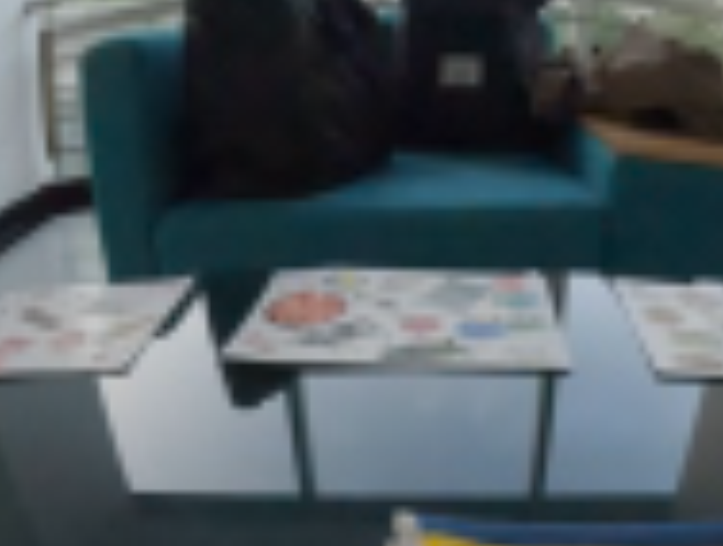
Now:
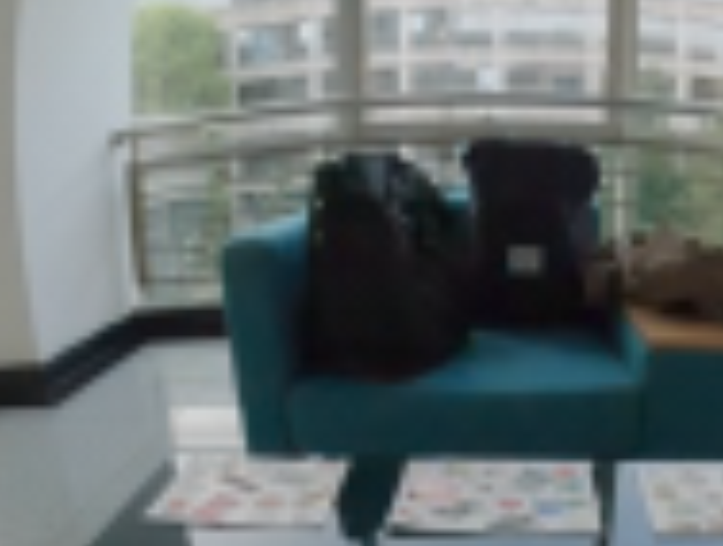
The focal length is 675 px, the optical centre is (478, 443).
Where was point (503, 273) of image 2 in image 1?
[434, 85]
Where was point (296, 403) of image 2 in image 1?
[167, 228]
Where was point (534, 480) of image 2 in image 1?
[461, 293]
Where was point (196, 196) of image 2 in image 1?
hidden
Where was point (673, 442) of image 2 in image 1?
[646, 278]
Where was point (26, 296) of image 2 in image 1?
out of view
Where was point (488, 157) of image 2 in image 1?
out of view
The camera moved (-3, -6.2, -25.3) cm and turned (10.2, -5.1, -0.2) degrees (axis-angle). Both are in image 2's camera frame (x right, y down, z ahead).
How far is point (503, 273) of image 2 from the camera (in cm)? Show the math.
In image 1: (434, 85)
Lens distortion: too large to triangulate
Depth ≈ 143.6 cm
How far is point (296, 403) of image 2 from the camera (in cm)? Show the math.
In image 1: (167, 228)
Lens distortion: too large to triangulate
Depth ≈ 112.5 cm
